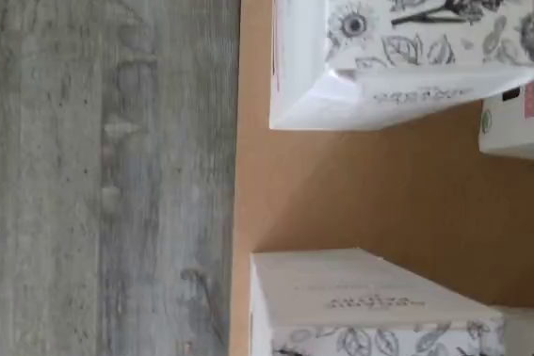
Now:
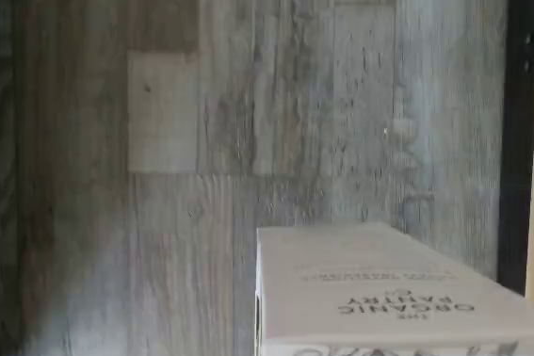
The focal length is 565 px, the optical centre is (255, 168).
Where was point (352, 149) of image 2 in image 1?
out of view
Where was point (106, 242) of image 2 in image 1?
out of view
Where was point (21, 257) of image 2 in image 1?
out of view
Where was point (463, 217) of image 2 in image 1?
[193, 88]
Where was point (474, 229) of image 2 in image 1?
[206, 104]
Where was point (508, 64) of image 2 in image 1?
out of view
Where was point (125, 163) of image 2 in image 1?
out of view
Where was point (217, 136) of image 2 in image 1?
out of view
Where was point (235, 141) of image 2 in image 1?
out of view
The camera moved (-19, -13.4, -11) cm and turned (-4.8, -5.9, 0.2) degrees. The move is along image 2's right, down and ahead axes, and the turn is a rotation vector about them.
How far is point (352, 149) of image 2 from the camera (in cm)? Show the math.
In image 1: out of view, so can't triangulate
Depth by eye ≈ 51.0 cm
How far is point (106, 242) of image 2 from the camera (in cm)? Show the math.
In image 1: out of view, so can't triangulate
Depth by eye ≈ 52.0 cm
